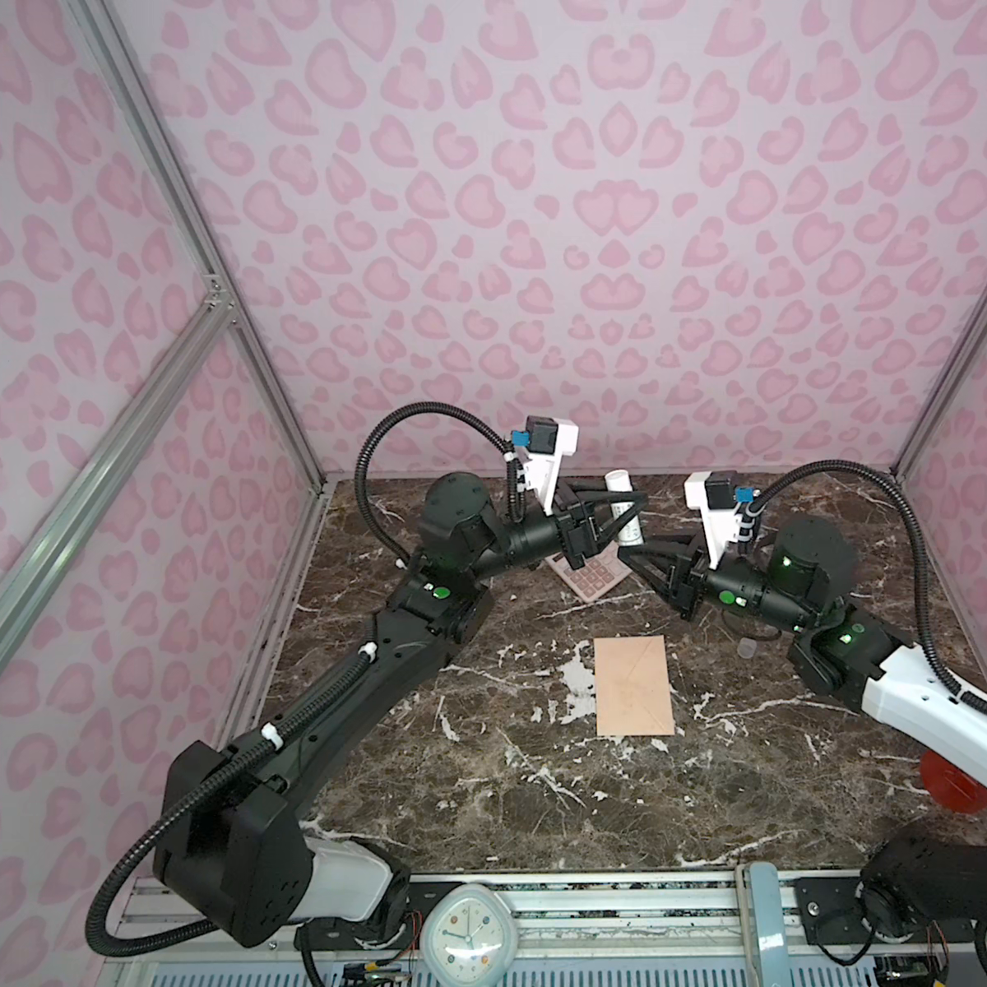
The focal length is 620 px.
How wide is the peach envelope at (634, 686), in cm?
11.6
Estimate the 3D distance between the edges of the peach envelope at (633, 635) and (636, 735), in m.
0.162
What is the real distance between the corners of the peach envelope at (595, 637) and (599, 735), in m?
0.157
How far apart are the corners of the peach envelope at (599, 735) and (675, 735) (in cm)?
11.1
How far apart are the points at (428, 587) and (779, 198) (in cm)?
74.5
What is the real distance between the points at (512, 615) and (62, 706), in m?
0.578
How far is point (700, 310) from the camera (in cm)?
100.8
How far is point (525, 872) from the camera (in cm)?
79.1
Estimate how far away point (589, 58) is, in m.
0.762
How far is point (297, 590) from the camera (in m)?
1.078
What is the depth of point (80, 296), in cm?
70.6
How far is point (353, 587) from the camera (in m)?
1.065
